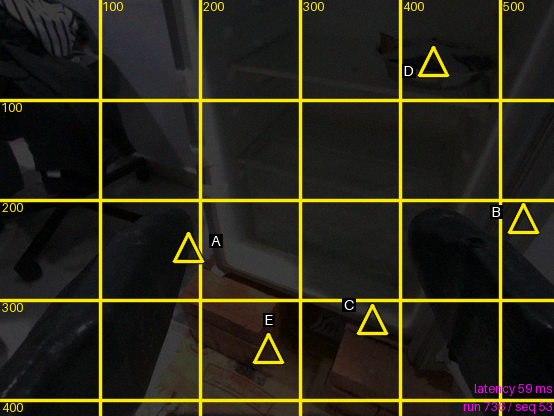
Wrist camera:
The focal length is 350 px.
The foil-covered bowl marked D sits 18.2 in from the camera.
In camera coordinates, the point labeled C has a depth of 26.0 in.
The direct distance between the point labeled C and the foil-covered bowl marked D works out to 17.9 in.
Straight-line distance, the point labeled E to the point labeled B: 23.9 in.
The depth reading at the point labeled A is 3.9 in.
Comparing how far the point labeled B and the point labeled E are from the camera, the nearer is the point labeled B.
